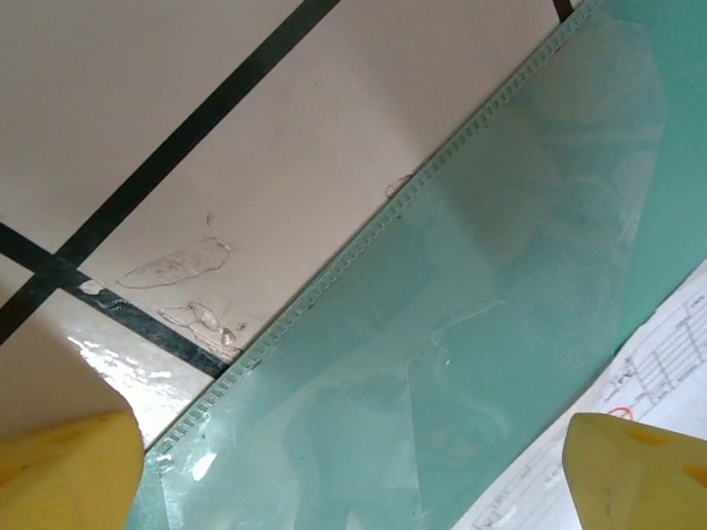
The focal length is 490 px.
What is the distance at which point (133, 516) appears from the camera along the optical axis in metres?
0.100

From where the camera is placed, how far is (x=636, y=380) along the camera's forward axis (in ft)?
0.594

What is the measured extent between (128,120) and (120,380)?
0.046m

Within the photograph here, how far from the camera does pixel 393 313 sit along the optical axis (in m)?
0.110

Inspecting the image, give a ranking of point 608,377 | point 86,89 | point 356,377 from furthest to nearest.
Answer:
1. point 608,377
2. point 356,377
3. point 86,89

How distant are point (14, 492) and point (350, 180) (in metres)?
0.069

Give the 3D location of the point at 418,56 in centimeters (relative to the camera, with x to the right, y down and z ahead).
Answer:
(1.2, -3.8, 8.8)

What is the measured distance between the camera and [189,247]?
83 mm

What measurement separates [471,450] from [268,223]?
0.328ft

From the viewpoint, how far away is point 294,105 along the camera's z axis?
8.1cm

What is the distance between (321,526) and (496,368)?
0.063 metres

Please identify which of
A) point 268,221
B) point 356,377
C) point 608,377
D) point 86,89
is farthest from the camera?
point 608,377

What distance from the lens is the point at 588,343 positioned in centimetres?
15.4

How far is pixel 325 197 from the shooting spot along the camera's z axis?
91mm

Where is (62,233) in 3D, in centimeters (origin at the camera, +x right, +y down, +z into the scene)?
(-4.4, -0.5, 7.3)

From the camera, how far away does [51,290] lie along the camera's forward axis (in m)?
0.075

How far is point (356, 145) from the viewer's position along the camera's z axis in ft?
0.294

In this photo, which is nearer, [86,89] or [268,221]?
[86,89]

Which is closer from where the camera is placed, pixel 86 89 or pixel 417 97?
pixel 86 89

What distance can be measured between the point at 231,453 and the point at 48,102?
0.076 meters

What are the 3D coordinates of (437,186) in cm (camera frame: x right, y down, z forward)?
(1.7, -1.6, 10.1)

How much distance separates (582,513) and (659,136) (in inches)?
3.78
